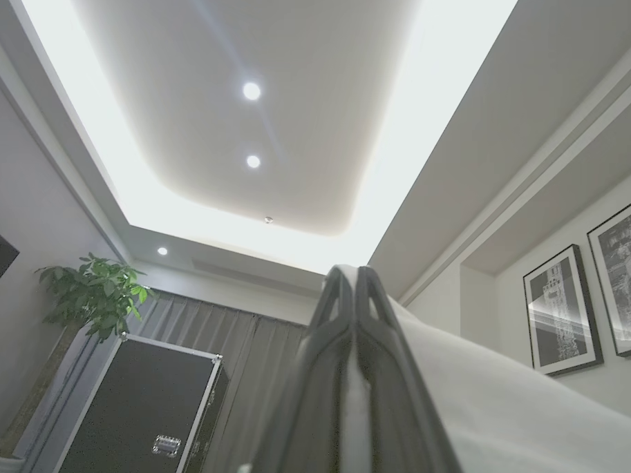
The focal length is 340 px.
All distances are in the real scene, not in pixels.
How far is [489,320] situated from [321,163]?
156.2 centimetres

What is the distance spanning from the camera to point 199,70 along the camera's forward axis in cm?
204.7

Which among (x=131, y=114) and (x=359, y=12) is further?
(x=131, y=114)

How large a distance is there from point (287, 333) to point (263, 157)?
2119 millimetres

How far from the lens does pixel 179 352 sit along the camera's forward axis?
2.451m

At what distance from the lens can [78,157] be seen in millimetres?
2623

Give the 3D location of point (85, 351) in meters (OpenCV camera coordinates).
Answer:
(-2.202, 1.110, 3.366)

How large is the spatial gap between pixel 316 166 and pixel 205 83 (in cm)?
84.5

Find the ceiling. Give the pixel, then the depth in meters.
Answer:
(220, 123), 2.331 meters

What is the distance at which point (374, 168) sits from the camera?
7.487 ft

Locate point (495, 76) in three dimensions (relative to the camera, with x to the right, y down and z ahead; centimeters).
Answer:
(82.8, -74.2, 149.1)

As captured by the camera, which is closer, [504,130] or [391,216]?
[504,130]

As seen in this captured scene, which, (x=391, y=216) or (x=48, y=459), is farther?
(x=48, y=459)

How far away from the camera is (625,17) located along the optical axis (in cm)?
116.8

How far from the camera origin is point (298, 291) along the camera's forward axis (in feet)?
12.462

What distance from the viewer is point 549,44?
1326 millimetres

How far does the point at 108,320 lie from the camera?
2.841 metres

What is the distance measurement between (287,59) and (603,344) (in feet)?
6.762
